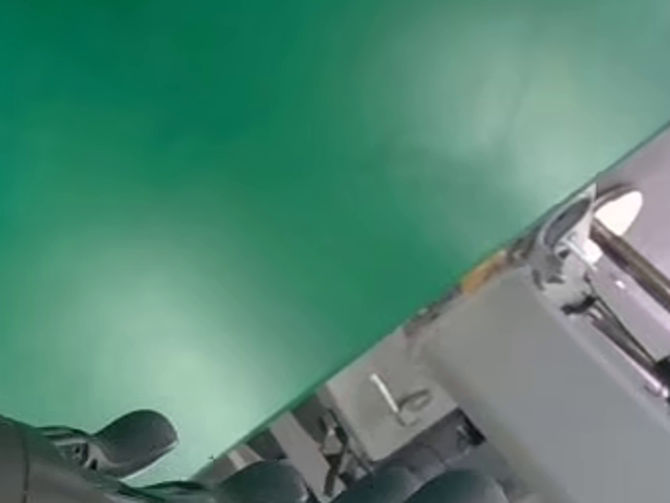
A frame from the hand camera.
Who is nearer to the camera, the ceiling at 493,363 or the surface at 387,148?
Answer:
I don't see any ceiling in this image.
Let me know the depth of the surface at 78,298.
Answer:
431 mm
